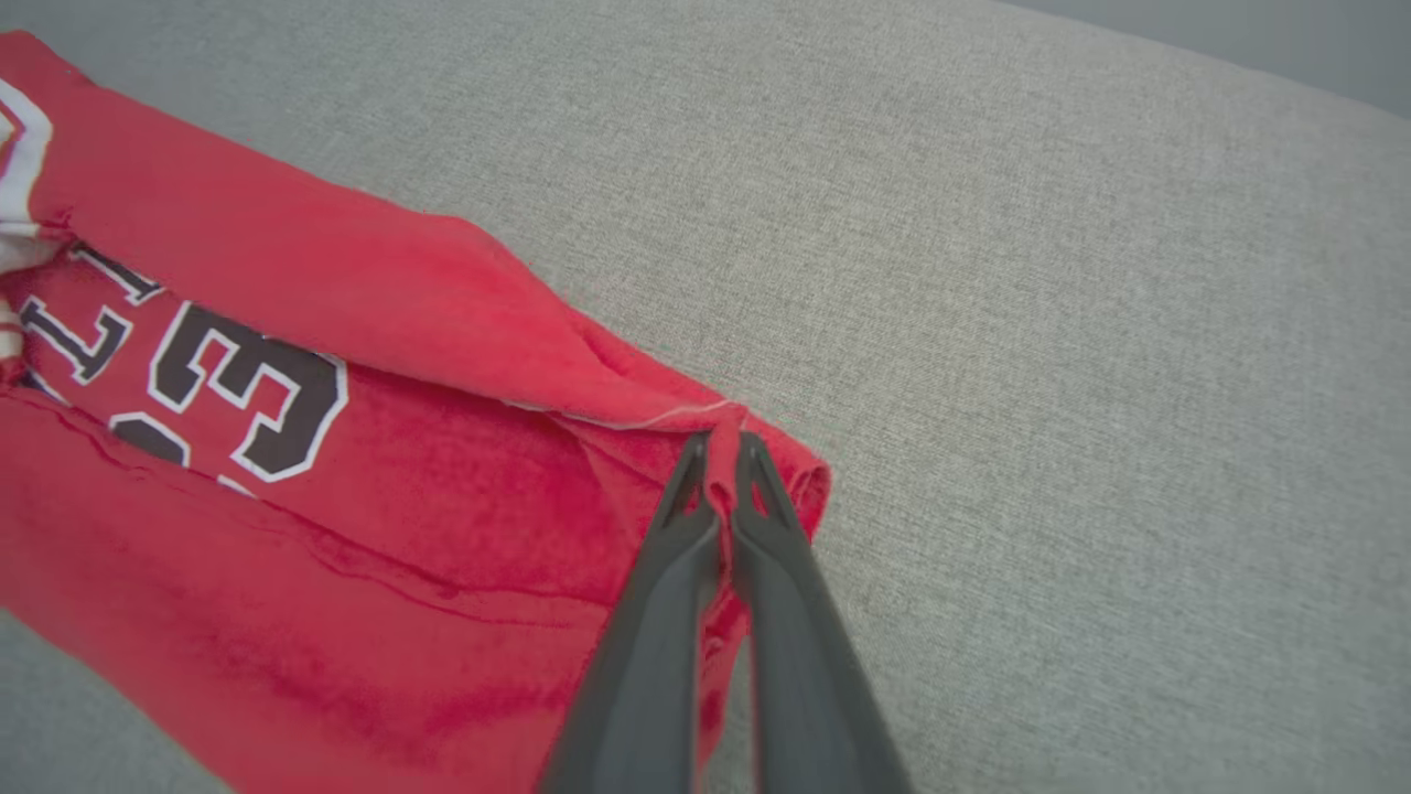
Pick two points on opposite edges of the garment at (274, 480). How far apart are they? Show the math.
Actual size ≈ 16.8 cm
Opposite edges: (129, 697), (451, 218)
Size in pixels = √((451 − 129)² + (697 − 218)²) = 577 px
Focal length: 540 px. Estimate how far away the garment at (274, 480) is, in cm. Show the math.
Depth = focal length × actual size ÷ size in pixels = 540 × 16.8 ÷ 577 = 15.7 cm
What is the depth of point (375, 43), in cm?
24.5
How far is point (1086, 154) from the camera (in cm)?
20.8
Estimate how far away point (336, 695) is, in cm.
14.1
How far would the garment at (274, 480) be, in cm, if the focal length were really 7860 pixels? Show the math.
Depth = focal length × actual size ÷ size in pixels = 7860 × 16.8 ÷ 577 = 228.9 cm
